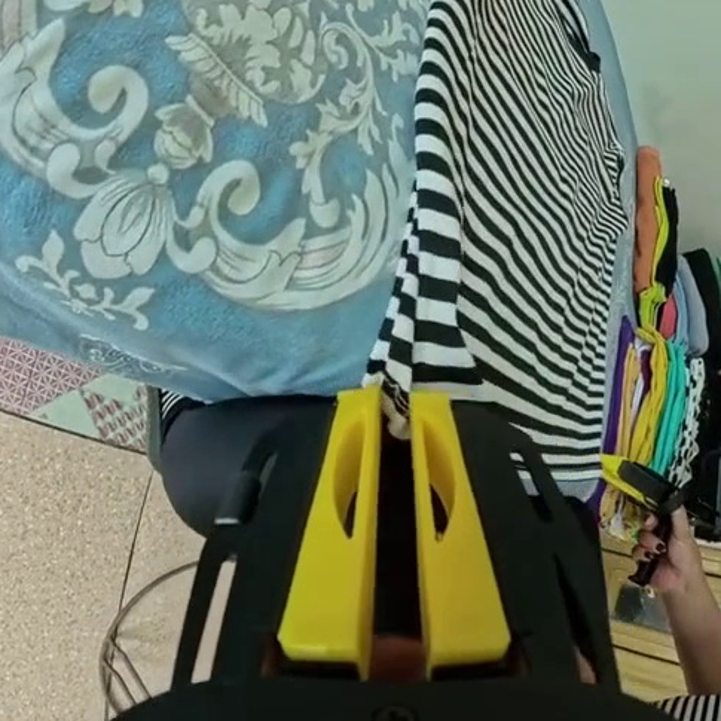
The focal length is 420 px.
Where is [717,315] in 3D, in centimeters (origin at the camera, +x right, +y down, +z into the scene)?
(133.7, -21.3, 122.8)

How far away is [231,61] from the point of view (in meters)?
0.152

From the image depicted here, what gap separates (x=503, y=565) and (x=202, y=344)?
182 millimetres

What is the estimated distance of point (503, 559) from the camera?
2.76 inches

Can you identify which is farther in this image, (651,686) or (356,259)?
(651,686)

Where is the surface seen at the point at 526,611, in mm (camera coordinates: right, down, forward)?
(28, 43, 60)

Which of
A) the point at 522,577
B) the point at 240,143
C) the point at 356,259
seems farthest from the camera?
the point at 356,259

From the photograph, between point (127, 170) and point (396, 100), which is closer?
point (127, 170)

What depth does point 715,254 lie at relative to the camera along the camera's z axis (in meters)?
1.409

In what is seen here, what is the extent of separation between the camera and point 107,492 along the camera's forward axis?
71.6 centimetres

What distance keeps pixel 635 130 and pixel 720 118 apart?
0.295 metres

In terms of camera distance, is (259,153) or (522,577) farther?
(259,153)

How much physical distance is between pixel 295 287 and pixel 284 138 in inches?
2.72

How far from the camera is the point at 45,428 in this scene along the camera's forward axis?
2.058 ft

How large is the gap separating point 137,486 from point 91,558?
7.00 inches

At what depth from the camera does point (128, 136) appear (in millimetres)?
129

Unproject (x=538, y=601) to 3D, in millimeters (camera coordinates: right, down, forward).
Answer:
(31, 42, 62)

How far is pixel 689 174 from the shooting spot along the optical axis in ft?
3.780

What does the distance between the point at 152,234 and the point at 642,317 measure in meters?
1.266

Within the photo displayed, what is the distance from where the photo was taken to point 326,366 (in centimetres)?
23.7

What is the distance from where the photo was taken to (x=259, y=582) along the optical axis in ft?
0.224

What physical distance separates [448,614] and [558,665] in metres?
0.021

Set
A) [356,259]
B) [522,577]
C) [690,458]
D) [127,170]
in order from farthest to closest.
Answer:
1. [690,458]
2. [356,259]
3. [127,170]
4. [522,577]
